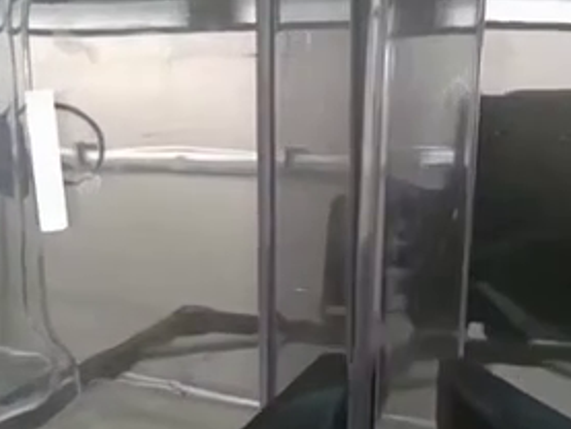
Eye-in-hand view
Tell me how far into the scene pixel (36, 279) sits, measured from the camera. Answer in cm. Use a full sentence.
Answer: From the viewpoint of this photo, pixel (36, 279) is 20.2cm away.
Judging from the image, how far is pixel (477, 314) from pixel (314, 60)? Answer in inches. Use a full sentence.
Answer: Pixel (477, 314) and pixel (314, 60) are 2.9in apart.
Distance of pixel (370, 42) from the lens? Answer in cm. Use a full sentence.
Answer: Pixel (370, 42) has a depth from the camera of 16.1cm.
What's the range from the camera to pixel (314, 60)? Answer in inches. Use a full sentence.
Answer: The range from the camera to pixel (314, 60) is 6.5in.
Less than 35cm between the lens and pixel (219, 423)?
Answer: yes
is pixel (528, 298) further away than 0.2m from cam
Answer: no
